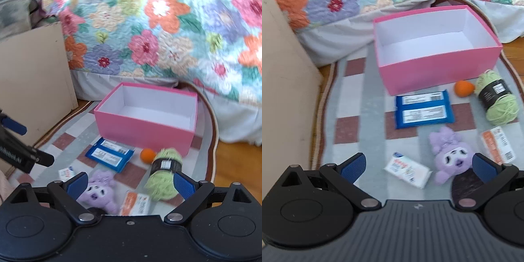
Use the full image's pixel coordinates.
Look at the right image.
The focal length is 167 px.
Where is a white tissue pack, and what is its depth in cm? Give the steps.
Pixel: (406, 172)
Opposite edges: (389, 160), (428, 180)
Size in pixels = sqrt((428 - 389)^2 + (180 - 160)^2) = 44 px
Actual size: about 8.2 cm
Distance = focal length * actual size / size in pixels = 167 * 8.2 / 44 = 31.1 cm
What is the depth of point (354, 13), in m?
0.402
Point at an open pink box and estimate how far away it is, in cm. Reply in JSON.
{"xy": [438, 67], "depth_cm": 34.5}
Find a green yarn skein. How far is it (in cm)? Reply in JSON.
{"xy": [497, 98], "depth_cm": 31.1}
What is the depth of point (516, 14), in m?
0.388
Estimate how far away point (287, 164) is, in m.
0.251
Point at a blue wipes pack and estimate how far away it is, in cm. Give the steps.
Pixel: (423, 109)
Opposite edges: (395, 112), (451, 106)
Size in pixels = sqrt((451 - 395)^2 + (112 - 106)^2) = 56 px
Actual size: about 12.4 cm
Distance = focal length * actual size / size in pixels = 167 * 12.4 / 56 = 37.0 cm
